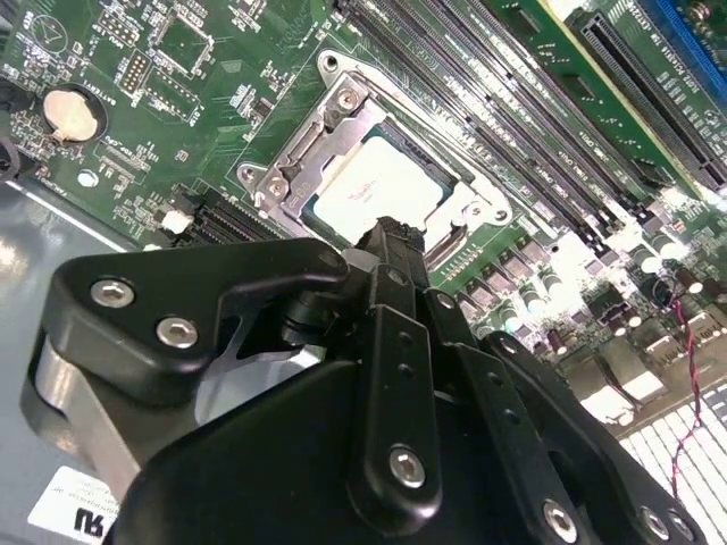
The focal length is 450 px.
- camera to the spot at x=264, y=60 distance pls
In centimeters, please.
- 16.6cm
- What's the depth to the spot at x=203, y=131? In centimeters, please.
- 18.0cm
- am i right that the cpu cover at x=329, y=124 is further from camera than the spot at x=407, y=240
Answer yes or no.
- Yes
- Which is further off, the spot at x=183, y=85 or the spot at x=546, y=363?
- The spot at x=546, y=363
- How far is the spot at x=407, y=240 to the cpu cover at x=329, y=124? In centimeters, please.
- 5.9cm
- How long would a straight line from the spot at x=203, y=131 to the spot at x=491, y=525 be? In centimeters, please.
- 16.8cm
- Range to the spot at x=126, y=363? In centimeters, please.
- 6.5cm
